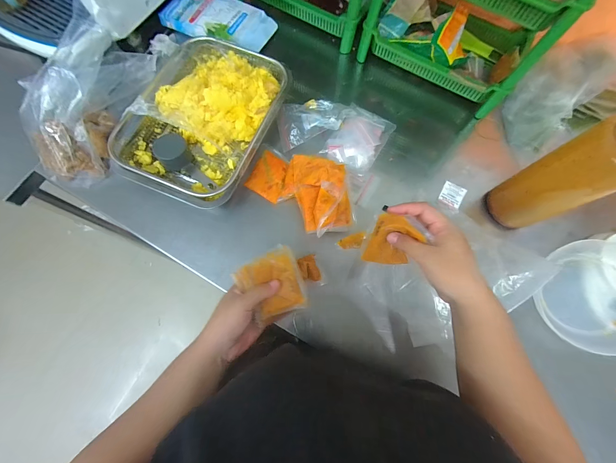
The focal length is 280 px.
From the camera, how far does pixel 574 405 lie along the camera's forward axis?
418mm

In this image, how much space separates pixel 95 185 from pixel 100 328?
1160mm

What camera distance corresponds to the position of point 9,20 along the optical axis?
0.470 m

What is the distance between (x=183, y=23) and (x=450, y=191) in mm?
623

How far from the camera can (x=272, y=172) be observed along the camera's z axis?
48.1 centimetres

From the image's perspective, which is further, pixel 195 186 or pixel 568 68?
pixel 568 68

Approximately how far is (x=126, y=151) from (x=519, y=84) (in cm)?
72.0

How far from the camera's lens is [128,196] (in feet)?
1.475

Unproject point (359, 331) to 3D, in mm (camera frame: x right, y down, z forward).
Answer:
(81, 159, 437)

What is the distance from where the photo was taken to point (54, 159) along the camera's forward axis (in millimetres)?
454

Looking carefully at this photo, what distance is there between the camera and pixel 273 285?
355mm

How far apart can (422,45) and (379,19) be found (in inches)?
4.34

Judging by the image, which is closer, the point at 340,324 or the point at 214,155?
the point at 340,324

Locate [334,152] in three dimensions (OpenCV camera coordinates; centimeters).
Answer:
(4.8, -14.3, 50.2)

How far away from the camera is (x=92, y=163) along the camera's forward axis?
18.39 inches

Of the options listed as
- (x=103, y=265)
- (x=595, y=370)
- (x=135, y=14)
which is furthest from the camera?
(x=103, y=265)

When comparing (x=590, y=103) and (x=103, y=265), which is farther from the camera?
(x=103, y=265)

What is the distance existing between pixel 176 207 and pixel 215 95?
0.638ft

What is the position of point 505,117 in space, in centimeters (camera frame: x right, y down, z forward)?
(38.7, -22.2, 53.9)

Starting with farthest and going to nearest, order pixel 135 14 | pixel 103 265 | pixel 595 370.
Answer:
pixel 103 265
pixel 135 14
pixel 595 370

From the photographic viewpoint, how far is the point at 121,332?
1.365 m

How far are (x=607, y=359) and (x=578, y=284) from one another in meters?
0.120

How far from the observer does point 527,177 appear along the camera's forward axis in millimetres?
402
